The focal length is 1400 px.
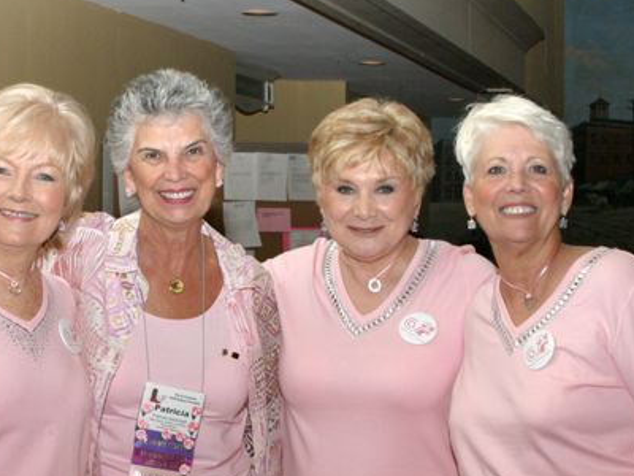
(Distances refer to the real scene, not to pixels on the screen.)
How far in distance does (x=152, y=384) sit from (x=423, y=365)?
0.54 m

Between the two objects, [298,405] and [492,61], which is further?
[492,61]

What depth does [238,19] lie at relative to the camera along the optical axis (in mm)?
8556

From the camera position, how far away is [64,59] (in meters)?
7.56

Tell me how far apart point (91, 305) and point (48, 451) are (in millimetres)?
436

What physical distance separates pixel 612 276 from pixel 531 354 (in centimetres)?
20

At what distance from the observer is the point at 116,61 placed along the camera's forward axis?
8.19 m

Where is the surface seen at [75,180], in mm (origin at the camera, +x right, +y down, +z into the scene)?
(-443, -106, 2549)

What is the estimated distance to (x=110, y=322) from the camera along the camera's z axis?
278 cm

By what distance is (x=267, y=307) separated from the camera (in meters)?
2.92

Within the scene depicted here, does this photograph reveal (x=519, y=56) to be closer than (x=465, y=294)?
No

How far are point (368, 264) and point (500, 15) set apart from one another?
330 inches

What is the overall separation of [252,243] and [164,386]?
5.26 metres

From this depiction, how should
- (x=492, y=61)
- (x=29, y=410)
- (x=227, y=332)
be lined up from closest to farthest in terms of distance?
1. (x=29, y=410)
2. (x=227, y=332)
3. (x=492, y=61)

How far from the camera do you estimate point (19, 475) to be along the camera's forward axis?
2.39 m

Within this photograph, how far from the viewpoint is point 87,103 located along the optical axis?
310 inches

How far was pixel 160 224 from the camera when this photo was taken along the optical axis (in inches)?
115

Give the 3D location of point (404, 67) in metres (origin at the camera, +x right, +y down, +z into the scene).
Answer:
(0.70, -1.36, 11.25)

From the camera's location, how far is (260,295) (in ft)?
9.59

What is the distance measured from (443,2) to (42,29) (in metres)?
2.72

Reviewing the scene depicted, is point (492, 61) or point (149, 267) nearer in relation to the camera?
point (149, 267)

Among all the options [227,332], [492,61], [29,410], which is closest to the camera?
[29,410]

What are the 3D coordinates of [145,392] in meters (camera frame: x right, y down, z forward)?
(-0.34, 0.31, 2.76)
